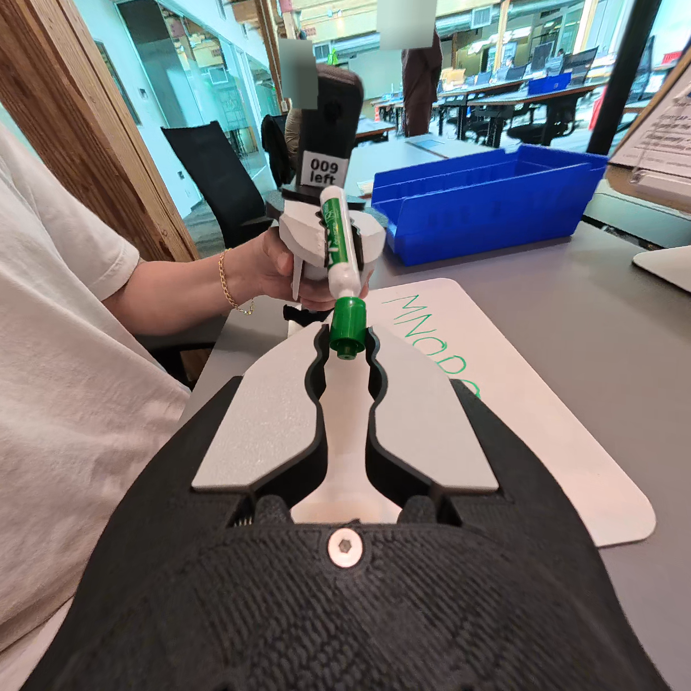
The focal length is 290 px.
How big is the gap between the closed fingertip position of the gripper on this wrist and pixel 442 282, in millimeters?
296

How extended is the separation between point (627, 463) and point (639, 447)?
0.057 feet

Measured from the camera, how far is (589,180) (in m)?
0.391

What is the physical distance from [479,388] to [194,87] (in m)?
6.308

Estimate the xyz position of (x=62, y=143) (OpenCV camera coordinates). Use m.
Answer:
(-0.647, -0.463, 0.662)

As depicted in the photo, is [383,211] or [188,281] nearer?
[188,281]

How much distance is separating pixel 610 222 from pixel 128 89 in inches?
214.75

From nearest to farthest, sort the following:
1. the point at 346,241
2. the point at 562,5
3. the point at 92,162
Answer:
1. the point at 346,241
2. the point at 92,162
3. the point at 562,5

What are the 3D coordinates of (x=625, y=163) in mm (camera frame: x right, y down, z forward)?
(310, -202, 321)

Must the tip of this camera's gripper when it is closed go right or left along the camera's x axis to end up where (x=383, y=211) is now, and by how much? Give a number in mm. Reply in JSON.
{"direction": "right", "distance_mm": 69}

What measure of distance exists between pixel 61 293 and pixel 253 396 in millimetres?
299

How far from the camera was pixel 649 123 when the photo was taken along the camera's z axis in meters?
0.309

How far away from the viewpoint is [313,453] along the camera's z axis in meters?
0.071

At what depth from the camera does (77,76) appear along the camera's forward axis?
0.619 metres

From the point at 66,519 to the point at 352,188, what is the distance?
0.960 m

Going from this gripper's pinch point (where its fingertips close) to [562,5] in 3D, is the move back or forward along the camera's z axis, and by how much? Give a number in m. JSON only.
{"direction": "forward", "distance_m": 4.367}

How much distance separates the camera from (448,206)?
1.288 ft

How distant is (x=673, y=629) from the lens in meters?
0.133

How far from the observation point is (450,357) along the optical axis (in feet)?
0.943

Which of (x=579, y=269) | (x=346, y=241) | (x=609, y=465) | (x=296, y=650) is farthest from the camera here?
(x=579, y=269)

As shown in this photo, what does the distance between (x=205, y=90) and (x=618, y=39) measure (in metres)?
6.146

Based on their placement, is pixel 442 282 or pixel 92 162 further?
pixel 92 162

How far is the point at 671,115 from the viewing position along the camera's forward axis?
0.959 feet

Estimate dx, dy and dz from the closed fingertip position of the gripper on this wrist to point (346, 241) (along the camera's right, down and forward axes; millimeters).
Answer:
(0, -51, 17)

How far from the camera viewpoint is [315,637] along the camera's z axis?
0.041 metres

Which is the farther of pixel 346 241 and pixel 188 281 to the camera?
pixel 188 281

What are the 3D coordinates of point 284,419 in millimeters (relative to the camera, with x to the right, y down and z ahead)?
(-17, 20, 79)
